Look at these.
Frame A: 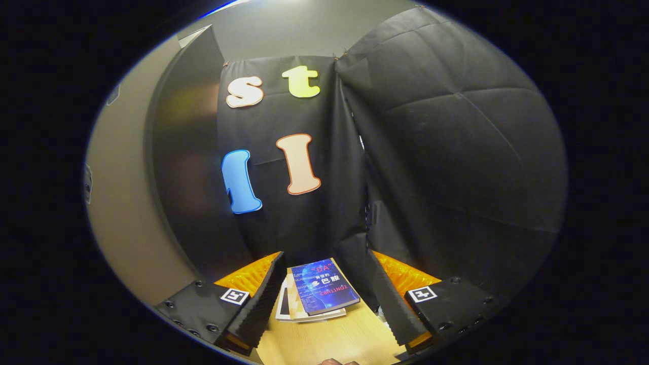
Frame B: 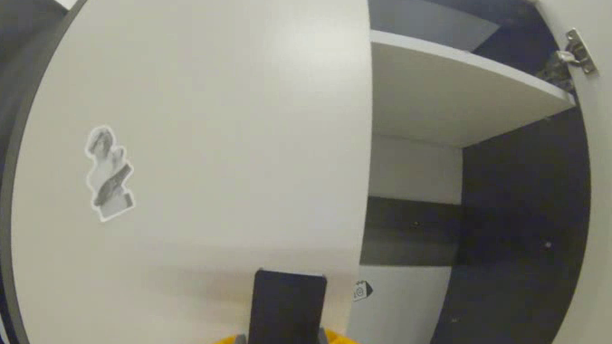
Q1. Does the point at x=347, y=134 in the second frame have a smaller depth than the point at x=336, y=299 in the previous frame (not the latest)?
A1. Yes

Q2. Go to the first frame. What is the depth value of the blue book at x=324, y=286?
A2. 43.5 cm

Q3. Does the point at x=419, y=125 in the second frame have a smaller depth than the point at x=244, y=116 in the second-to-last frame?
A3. Yes

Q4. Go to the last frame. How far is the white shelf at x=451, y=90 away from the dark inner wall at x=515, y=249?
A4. 24.4 cm

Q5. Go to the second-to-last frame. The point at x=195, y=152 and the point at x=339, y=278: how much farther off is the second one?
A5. 17.0 cm

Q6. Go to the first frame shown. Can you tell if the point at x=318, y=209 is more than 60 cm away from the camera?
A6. Yes

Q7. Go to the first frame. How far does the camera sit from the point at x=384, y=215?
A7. 72.2 cm

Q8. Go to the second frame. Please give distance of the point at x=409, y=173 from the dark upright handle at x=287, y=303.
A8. 38.4 cm

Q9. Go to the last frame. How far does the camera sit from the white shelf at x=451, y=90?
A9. 26.2 cm

